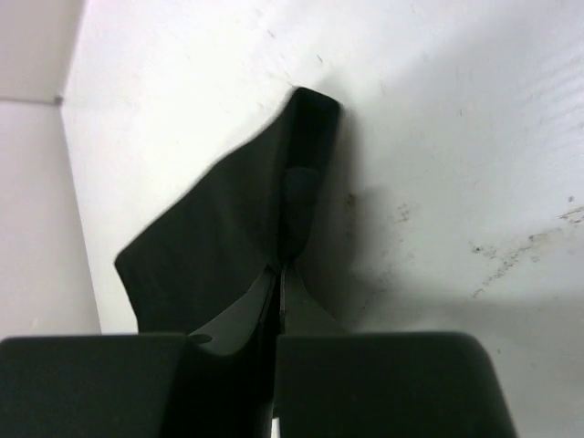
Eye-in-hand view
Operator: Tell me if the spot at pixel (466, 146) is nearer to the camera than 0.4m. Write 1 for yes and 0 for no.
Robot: 1
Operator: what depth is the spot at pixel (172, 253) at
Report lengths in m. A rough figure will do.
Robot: Close to 0.34m.
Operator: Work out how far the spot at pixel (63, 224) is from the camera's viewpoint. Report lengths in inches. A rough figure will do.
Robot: It's roughly 31in from the lens.
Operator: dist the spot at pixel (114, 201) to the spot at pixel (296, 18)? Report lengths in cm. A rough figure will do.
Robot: Straight line: 43cm.
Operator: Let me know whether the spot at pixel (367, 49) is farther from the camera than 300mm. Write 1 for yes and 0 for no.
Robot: 0
